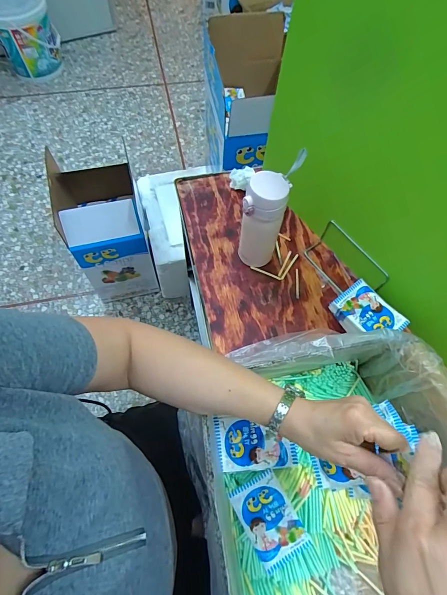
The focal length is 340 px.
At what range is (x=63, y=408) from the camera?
0.290 meters

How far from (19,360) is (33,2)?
2.353 m

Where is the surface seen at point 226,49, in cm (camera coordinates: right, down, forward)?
(0.8, -71.1, 96.5)

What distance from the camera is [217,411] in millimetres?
371

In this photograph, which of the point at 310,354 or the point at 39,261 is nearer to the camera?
the point at 310,354

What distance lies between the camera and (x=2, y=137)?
67.77 inches

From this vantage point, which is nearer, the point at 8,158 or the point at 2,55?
the point at 8,158

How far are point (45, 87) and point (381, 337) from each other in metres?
2.283

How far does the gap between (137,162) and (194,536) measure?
61.94 inches

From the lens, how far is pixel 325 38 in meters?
0.473

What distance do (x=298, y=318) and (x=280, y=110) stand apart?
38.1 centimetres

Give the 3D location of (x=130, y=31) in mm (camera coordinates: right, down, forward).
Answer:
(-602, -1731, 2191)

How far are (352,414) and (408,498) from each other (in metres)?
0.078

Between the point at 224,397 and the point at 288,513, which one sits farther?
the point at 288,513

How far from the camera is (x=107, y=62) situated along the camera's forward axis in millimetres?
2054

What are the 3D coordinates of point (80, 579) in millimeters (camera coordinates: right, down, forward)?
(-101, 199, 238)

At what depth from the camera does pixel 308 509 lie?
446 millimetres

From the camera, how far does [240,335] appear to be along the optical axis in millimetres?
610

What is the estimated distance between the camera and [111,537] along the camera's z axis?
0.874ft

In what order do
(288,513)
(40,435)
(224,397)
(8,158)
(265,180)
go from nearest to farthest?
(40,435) < (224,397) < (288,513) < (265,180) < (8,158)

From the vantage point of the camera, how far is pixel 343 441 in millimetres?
315

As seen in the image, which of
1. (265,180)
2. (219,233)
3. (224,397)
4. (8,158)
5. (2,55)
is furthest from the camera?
(2,55)

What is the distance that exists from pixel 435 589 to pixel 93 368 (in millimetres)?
307
